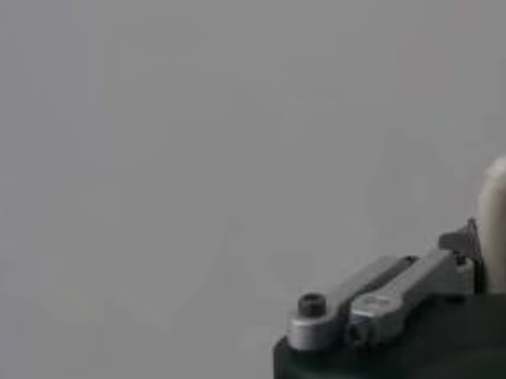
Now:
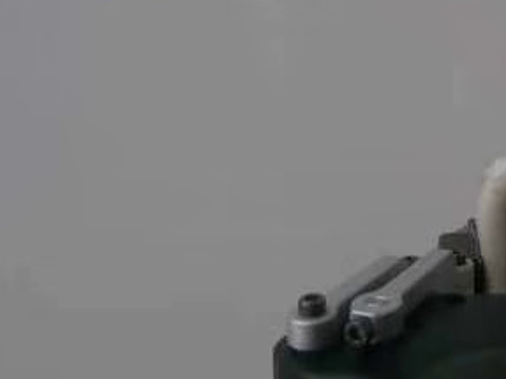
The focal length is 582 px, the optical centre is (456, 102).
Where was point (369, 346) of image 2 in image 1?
on the gripper
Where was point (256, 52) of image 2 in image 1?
out of view
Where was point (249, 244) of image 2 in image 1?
out of view
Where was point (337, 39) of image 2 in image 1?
out of view
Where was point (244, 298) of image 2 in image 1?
out of view
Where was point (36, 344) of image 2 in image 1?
[217, 5]
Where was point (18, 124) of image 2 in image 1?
out of view
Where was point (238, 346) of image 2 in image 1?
[378, 17]
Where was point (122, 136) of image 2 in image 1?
out of view
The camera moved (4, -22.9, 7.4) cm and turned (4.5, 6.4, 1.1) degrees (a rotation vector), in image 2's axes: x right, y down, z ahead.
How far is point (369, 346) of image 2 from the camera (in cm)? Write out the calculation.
In image 1: it moves with the camera, so can't triangulate
Depth ≈ 14.5 cm
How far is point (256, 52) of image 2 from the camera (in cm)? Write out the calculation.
In image 1: out of view, so can't triangulate
Depth ≈ 47.2 cm
